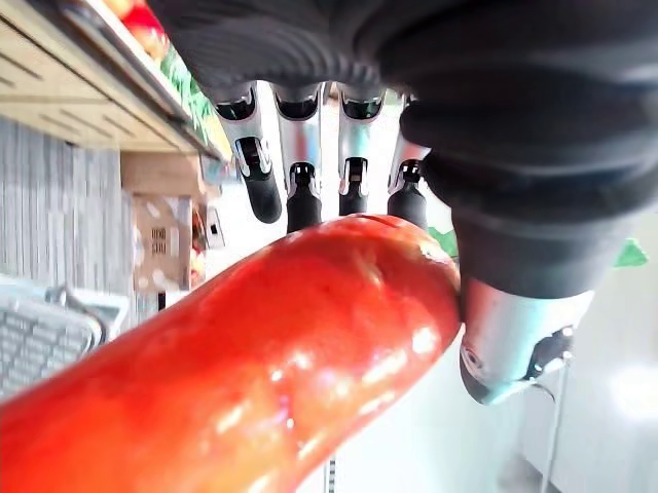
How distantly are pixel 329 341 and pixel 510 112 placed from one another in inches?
2.27

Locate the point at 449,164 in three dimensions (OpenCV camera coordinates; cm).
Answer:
(2.3, -1.9, 6.5)

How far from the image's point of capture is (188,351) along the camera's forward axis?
6.6cm

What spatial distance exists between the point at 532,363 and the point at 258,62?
10.5 cm

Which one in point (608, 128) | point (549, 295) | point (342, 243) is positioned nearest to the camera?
point (608, 128)

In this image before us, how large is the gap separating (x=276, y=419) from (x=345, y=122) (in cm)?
12.2

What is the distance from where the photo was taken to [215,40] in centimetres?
7.1

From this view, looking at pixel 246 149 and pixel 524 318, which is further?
pixel 246 149

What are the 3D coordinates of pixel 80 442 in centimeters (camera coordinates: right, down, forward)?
(-4.5, 3.3, 5.4)

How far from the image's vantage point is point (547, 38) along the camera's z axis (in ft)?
0.13

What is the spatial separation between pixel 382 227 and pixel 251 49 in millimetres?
57

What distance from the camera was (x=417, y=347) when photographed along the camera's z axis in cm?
8.4

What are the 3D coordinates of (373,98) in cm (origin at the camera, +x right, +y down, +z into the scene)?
(1.4, -6.4, 12.6)

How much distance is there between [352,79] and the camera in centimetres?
8.3

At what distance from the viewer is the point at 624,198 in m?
0.05

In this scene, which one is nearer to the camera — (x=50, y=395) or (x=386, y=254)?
(x=50, y=395)

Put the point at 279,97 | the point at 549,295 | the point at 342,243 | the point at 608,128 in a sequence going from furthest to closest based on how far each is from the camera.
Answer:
the point at 279,97 → the point at 342,243 → the point at 549,295 → the point at 608,128

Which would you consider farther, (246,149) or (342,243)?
(246,149)

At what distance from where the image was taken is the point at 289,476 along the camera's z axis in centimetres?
6.8

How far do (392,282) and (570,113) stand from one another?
53 millimetres

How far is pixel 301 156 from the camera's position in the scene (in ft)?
0.49

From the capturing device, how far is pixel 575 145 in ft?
0.15

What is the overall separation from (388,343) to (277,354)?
0.03 m
